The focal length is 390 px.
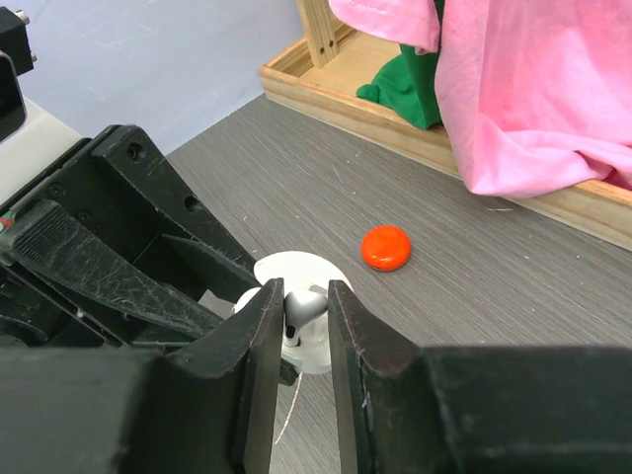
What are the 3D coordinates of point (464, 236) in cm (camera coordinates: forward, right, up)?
(39.1, 15.5, 0.5)

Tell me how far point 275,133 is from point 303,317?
0.464 metres

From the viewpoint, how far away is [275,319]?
12.3 cm

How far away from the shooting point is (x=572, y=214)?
1.169 feet

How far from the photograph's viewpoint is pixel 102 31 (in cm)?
52.0

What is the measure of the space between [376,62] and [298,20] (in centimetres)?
16.8

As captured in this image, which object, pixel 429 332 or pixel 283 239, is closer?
pixel 429 332

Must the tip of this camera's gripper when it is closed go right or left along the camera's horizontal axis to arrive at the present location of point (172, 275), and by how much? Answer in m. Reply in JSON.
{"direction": "left", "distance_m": 0.069}

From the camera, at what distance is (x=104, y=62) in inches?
21.32

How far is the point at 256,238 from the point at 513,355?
0.434 metres

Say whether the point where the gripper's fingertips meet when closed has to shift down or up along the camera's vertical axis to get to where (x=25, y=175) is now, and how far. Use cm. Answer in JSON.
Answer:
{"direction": "up", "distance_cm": 4.4}

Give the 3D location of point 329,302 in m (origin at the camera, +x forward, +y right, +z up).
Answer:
(0.132, 0.006, -0.021)

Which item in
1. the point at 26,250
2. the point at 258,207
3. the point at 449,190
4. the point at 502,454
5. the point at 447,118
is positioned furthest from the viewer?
the point at 258,207

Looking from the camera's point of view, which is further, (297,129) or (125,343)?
(297,129)

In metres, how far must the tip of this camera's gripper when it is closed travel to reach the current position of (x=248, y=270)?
0.036

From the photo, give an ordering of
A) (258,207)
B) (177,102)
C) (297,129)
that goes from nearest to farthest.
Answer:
(258,207)
(297,129)
(177,102)

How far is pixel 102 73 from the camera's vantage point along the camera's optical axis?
54.8 cm

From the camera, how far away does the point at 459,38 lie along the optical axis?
0.827 ft

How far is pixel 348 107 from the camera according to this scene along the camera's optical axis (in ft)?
1.608

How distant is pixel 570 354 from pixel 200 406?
41 millimetres

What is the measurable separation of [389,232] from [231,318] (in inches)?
12.09

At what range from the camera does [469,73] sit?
26.8 cm

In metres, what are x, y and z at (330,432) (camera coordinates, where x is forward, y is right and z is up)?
(0.315, 0.016, -0.156)

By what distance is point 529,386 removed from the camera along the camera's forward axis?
0.031 m

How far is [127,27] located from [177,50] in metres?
0.073

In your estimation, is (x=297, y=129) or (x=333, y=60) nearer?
(x=297, y=129)

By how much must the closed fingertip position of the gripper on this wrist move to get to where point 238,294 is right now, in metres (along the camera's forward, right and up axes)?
(0.046, -0.034, -0.009)
